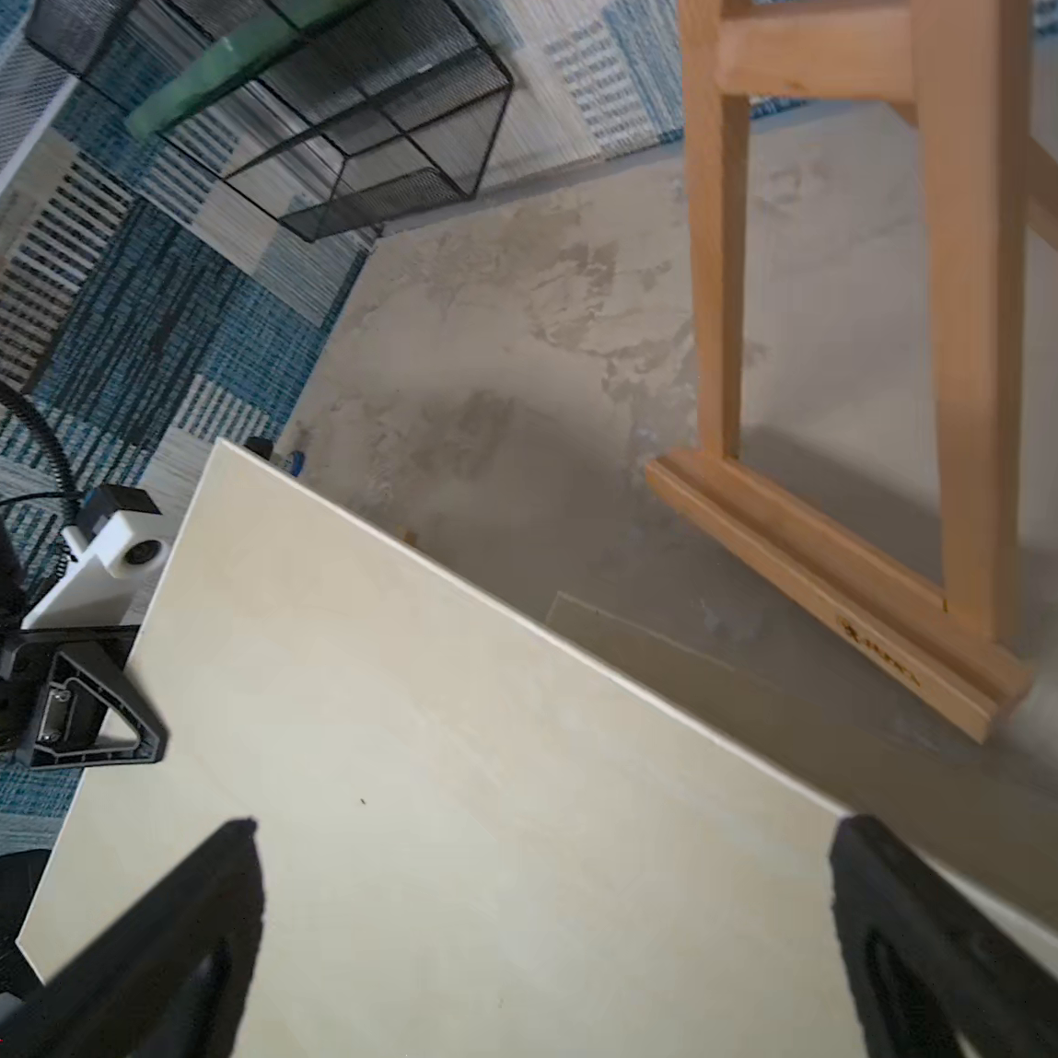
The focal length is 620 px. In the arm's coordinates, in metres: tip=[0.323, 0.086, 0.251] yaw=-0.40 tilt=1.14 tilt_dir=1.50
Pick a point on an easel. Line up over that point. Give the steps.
Easel: pixel (928, 48)
Going straight down, the gripper lands at: (810, 899)
Gap right in the picture ≈ 0.093 m
Gap up in the picture ≈ 0.148 m
Picture right, in the arm's axes = (cos(yaw), sin(yaw)) = (cos(-0.40), sin(-0.40)) = (0.921, -0.389)
Picture up, in the arm's axes = (-sin(yaw), cos(yaw)) = (0.389, 0.921)
Move = gap right · picture right + gap up · picture up = 0.093 · (0.921, -0.389) + 0.148 · (0.389, 0.921) = (0.143, 0.100) m
New position = tip + move = (0.323, 0.086) + (0.143, 0.100) = (0.466, 0.186) m
Distance to move = √(0.143² + 0.100²) = 0.174 m
Lined up before the move (within 0.02 m)? 0.174 ≥ 0.02, so no
